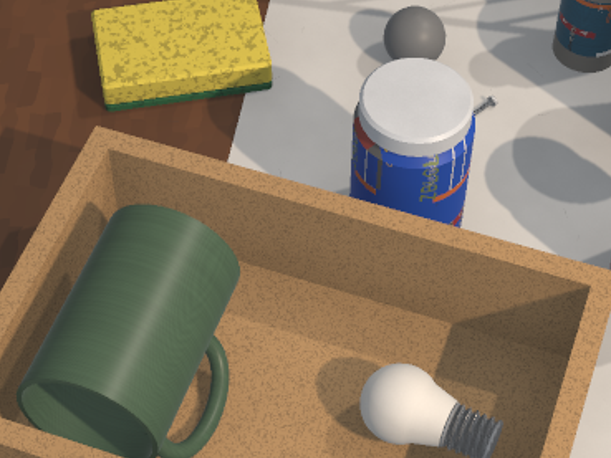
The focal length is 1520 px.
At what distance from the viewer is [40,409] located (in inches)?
30.56

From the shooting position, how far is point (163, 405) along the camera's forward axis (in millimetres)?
743

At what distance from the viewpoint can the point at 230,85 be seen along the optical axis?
95.9 cm

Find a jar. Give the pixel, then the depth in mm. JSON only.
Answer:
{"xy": [414, 139], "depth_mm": 804}

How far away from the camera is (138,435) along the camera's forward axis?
0.784 m

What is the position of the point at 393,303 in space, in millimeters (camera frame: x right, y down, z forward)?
(50, 42, 866)

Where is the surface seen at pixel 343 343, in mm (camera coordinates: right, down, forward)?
(21, 64, 853)

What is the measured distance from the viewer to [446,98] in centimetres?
82.1

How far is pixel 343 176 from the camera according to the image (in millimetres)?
929

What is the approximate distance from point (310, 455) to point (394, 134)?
0.580ft

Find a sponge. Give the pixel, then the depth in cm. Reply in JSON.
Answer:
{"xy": [181, 50], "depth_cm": 95.7}

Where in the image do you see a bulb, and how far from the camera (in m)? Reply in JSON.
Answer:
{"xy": [424, 414], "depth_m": 0.786}

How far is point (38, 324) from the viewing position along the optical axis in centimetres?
81.6

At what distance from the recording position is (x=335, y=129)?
951 mm
